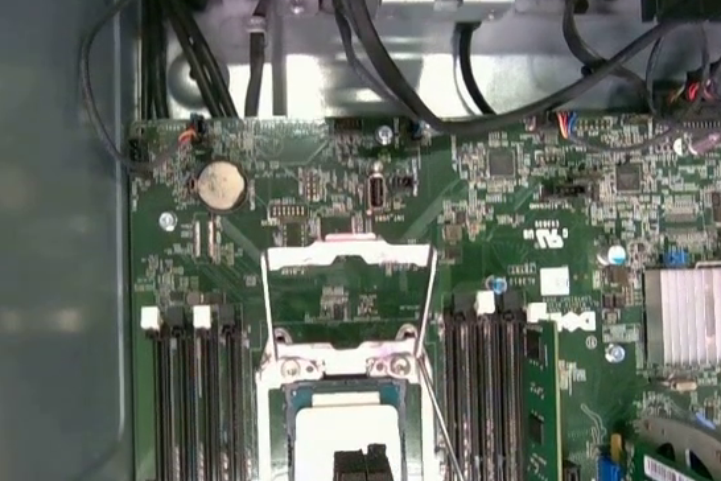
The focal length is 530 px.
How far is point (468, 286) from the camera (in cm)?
23.0
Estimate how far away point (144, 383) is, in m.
0.22
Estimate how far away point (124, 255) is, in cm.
22.1
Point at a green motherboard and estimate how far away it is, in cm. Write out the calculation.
Pixel: (503, 253)
Opposite edges: (132, 338), (672, 338)
Apparent size = 672 − 132 = 540 px
Actual size ≈ 23.1 cm
Depth = focal length × actual size / apparent size = 530 × 23.1 / 540 = 22.7 cm
